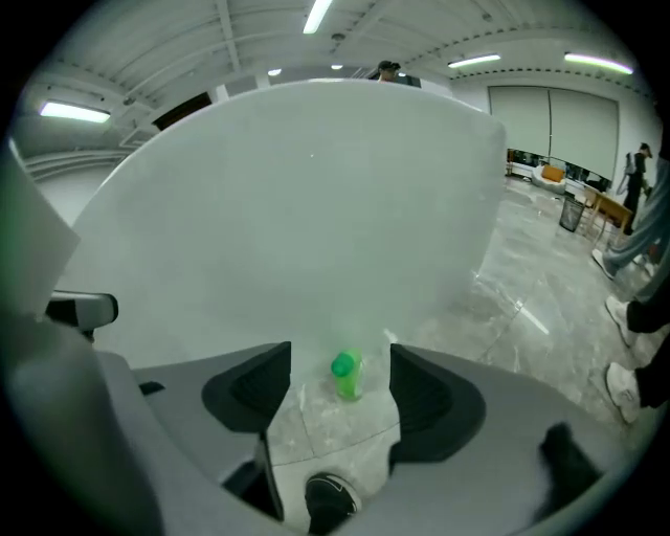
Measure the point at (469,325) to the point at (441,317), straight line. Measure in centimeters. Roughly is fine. About 11 cm
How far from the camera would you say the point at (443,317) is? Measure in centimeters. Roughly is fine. About 49 cm
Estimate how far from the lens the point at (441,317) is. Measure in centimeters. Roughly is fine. About 49 cm
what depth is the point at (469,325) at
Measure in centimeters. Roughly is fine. About 44 cm
